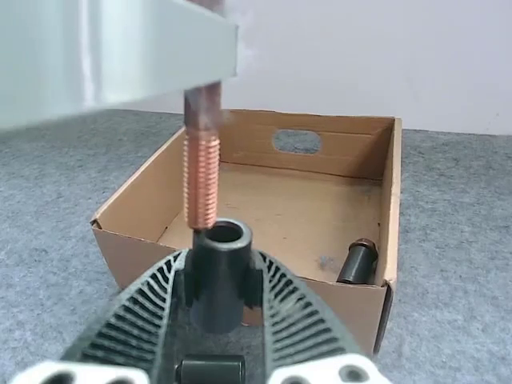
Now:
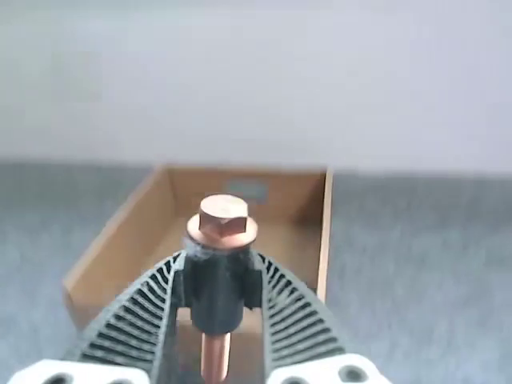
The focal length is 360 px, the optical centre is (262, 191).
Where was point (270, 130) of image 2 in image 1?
[328, 74]
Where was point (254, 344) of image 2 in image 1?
hidden
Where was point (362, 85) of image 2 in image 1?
[445, 19]
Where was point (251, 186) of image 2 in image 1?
[305, 132]
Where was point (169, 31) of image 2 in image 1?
out of view
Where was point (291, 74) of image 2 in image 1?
[359, 5]
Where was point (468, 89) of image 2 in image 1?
out of view
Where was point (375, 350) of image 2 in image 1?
[447, 324]
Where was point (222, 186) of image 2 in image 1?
[272, 132]
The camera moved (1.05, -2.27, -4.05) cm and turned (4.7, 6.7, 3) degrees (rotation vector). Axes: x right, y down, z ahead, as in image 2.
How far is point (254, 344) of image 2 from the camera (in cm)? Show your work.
In image 1: hidden, so can't triangulate
Depth by eye: about 23.3 cm
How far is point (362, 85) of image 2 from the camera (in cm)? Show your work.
In image 1: (445, 19)
Lens distortion: small
Without the rotation = (445, 19) rotated by (-4.7, -6.7, -3) degrees = (382, 54)
Parallax in y = 54 - 85 = -31 px
Pixels from centre = 54 - 191 = -137 px
Depth = (focal length * move down - pixels from centre * move ahead) / parallax = (360 * (-2.27) - (-137) * (-4.05)) / (-31) = (-817.2 - 554.85) / (-31) = -1372.05 / (-31) = 44.3 cm
